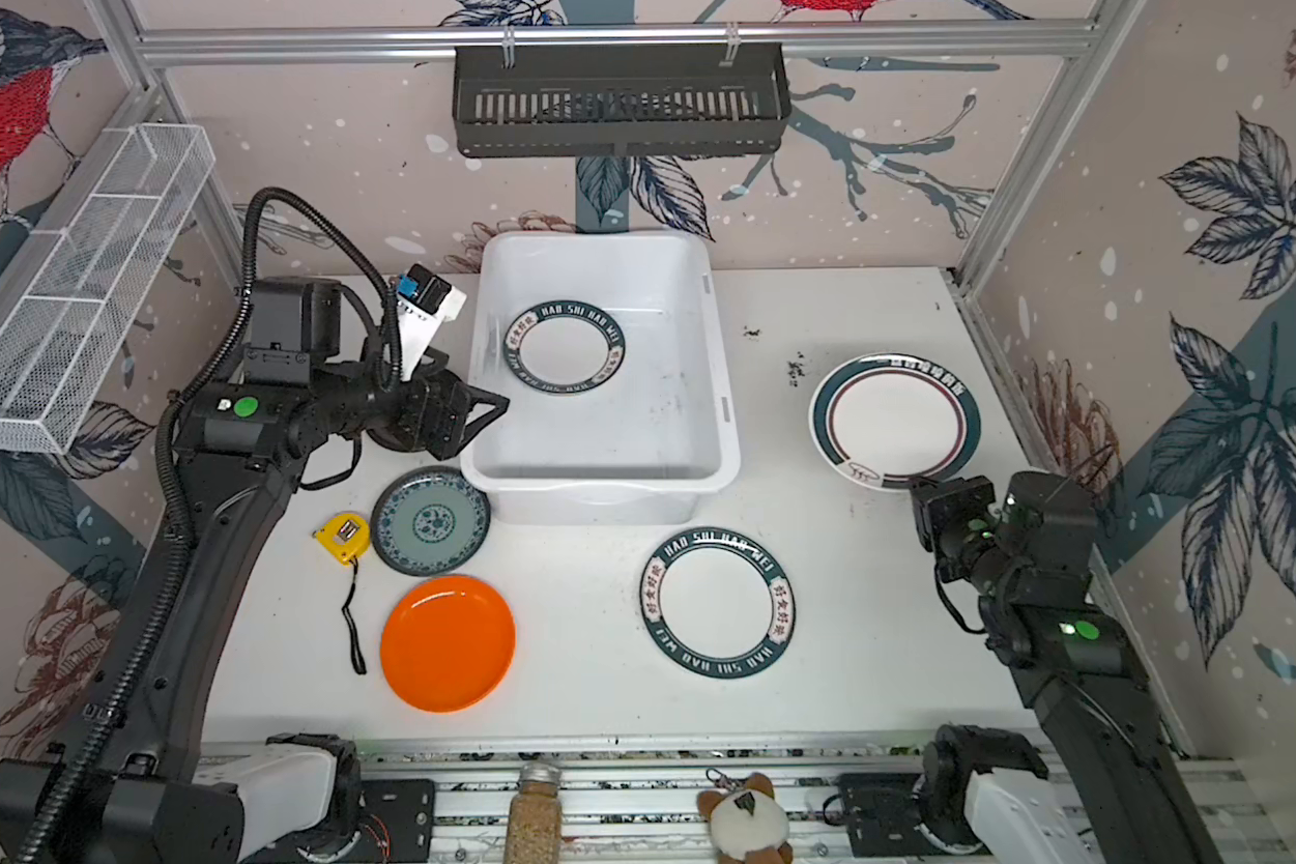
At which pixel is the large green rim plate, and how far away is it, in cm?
(718, 603), 89.5 cm
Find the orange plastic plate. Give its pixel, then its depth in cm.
(447, 643), 84.8 cm
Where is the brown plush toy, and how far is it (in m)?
(748, 824), 0.719 m
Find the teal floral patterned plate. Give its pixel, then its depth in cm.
(427, 522), 95.8 cm
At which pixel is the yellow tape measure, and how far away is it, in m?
(349, 535), 0.928 m
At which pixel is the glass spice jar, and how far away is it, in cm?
(537, 800), 71.9 cm
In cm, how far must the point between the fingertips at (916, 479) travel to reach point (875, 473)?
4.1
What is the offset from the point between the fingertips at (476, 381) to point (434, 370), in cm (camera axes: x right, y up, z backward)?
-4.4, 1.0, -2.1
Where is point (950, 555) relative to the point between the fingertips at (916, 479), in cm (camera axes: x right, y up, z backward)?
-1.9, -5.2, 11.2
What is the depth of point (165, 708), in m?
0.40
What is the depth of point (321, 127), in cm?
106.8
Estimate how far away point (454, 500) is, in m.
0.98
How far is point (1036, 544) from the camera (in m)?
0.59
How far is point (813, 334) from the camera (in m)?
1.16
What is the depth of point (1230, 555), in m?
0.77
